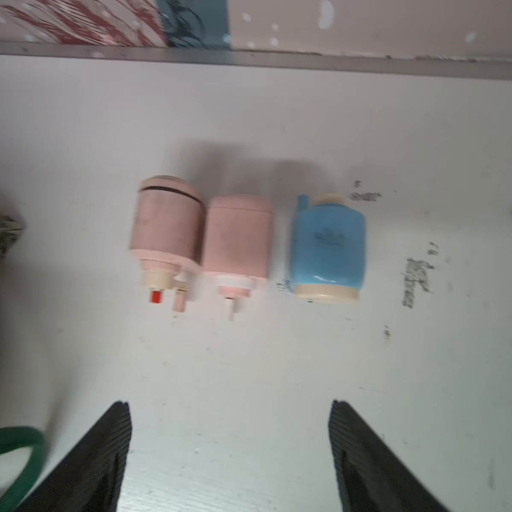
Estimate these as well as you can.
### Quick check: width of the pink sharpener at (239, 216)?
Roughly 5.2cm.

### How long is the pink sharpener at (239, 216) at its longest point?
Roughly 11.2cm.

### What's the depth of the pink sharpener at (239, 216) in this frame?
Roughly 22.7cm.

